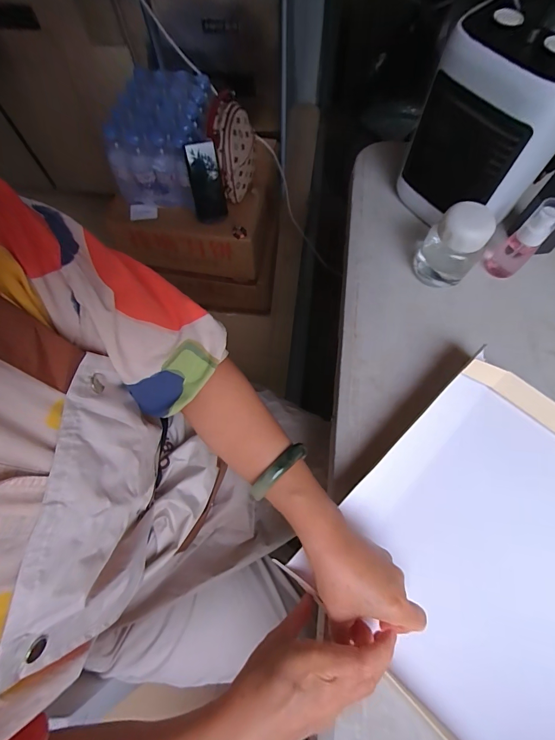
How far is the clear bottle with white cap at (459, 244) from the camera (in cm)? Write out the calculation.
Edges: (484, 205), (423, 283)
Actual size ~ 13.3 cm
Apparent size = sqrt((484 - 423)**2 + (283 - 205)**2) = 99 px
Focal length ~ 350 px
Distance from the camera = focal length * actual size / apparent size = 350 * 13.3 / 99 = 47.0 cm
